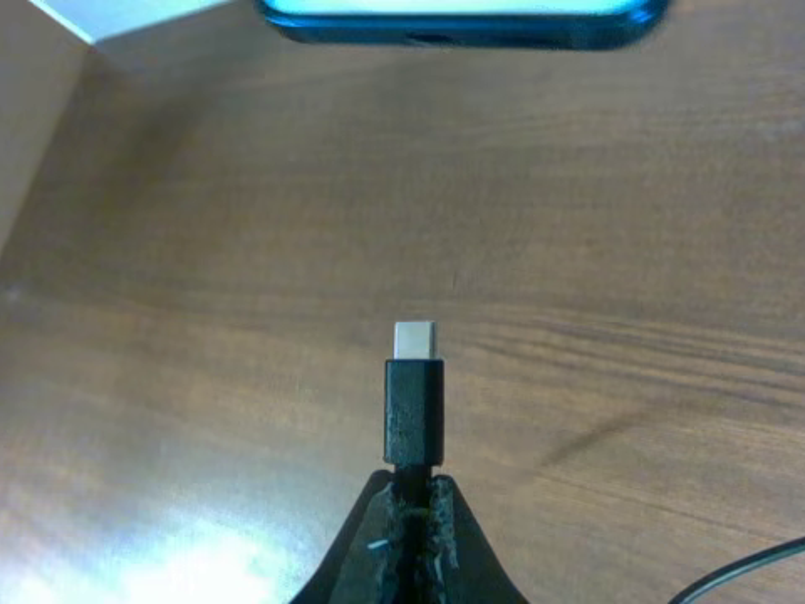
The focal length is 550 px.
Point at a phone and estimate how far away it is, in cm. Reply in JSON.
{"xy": [510, 24], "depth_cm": 8.6}
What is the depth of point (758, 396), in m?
0.294
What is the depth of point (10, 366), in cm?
66.4
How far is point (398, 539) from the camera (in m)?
0.070
